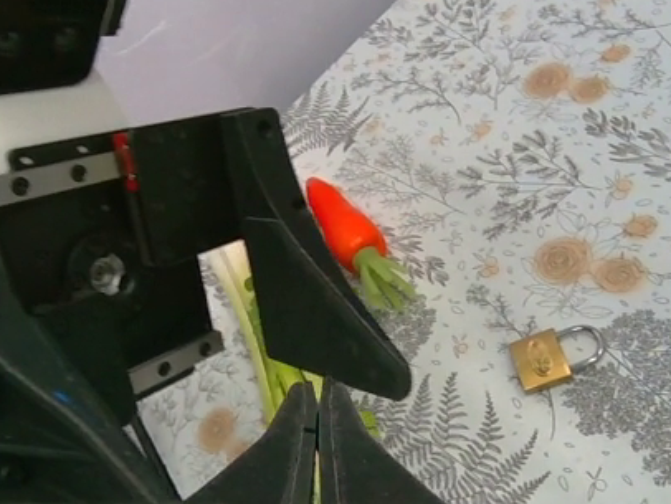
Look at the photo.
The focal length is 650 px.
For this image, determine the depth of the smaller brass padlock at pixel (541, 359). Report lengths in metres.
about 0.419 m
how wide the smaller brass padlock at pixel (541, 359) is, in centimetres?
about 3.5 cm
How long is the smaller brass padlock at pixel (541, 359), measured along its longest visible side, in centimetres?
about 5.9 cm
